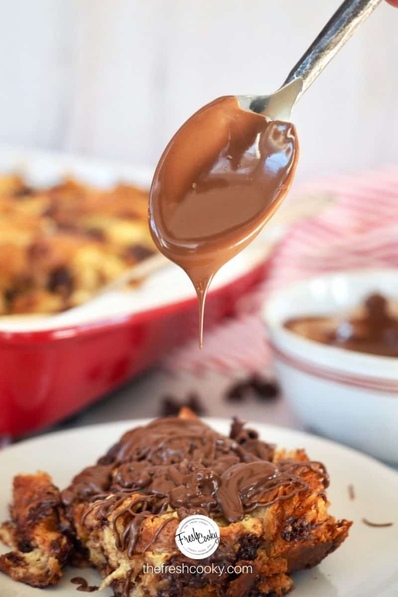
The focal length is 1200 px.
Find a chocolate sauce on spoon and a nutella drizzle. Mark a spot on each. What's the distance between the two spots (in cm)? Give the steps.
Chocolate sauce on spoon: at (218, 187), depth ≈ 43.0 cm
Nutella drizzle: at (185, 478), depth ≈ 42.7 cm
Gap across the image ≈ 10.4 cm
Depth gap = 43.0 - 42.7 = 0.3 cm
Straight-line distance = sqrt(gap across the image^2 + depth gap^2) = sqrt(10.4^2 + 0.3^2) = 10.4 cm
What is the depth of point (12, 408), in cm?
54.9
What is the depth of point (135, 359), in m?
0.59
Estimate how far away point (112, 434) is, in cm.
51.0
